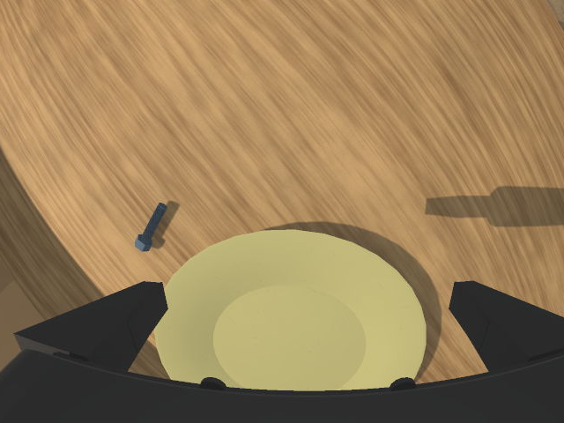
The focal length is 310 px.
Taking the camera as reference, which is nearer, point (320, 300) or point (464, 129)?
point (464, 129)

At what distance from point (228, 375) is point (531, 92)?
0.37 m

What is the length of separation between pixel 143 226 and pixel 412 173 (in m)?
0.21

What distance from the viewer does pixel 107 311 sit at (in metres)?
0.08

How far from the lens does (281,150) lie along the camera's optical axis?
21.5cm

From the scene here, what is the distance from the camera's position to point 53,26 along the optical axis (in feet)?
0.65

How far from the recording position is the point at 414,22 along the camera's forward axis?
183 millimetres

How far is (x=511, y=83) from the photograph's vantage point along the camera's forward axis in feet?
0.61

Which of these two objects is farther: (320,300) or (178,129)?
(320,300)

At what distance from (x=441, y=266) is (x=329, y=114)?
149mm

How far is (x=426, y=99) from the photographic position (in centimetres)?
19.7

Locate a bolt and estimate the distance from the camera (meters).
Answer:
(150, 229), 0.227 meters

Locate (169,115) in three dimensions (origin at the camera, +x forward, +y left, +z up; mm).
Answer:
(213, 83, 70)

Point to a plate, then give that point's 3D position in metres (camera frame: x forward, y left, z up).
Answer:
[290,315], at (0.243, -0.006, -0.084)

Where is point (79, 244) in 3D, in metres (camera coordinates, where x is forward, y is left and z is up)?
(0.247, 0.187, -0.030)

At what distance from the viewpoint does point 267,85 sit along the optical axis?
20.4 centimetres

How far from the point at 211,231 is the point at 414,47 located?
20.3cm

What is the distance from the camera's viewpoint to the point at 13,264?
264 mm
